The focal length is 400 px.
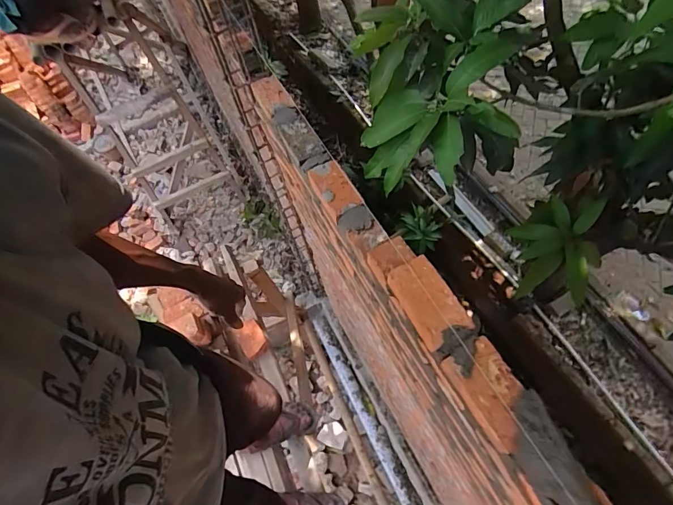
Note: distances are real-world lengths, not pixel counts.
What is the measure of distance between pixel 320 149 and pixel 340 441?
2.042 metres

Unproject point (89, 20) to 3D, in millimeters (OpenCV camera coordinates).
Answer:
(-989, -932, 1616)

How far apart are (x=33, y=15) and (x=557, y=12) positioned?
1.708 metres

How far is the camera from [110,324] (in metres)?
0.289

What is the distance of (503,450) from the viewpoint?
1.935 ft

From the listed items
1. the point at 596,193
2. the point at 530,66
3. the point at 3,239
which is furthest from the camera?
the point at 596,193

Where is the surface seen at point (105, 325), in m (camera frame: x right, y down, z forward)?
(-0.161, 0.051, 0.281)

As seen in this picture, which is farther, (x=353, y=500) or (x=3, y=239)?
(x=353, y=500)

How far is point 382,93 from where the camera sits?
0.924 metres

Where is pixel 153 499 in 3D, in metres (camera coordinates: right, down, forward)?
(-0.134, 0.181, 0.295)

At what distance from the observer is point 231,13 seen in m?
1.030

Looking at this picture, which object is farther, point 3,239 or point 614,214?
point 614,214

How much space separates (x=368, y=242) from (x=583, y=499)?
556 mm

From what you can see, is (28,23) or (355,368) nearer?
(28,23)

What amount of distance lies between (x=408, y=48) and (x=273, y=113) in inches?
14.87

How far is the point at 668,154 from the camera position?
1248mm

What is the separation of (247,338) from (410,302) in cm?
77.5

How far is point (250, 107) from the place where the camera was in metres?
1.321

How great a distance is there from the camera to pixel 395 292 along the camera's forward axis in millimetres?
717

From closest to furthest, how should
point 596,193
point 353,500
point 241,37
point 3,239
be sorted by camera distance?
1. point 3,239
2. point 241,37
3. point 596,193
4. point 353,500

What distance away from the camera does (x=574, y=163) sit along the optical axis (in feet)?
5.459

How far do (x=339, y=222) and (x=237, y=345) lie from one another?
2.038 feet

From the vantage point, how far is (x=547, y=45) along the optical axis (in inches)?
50.88
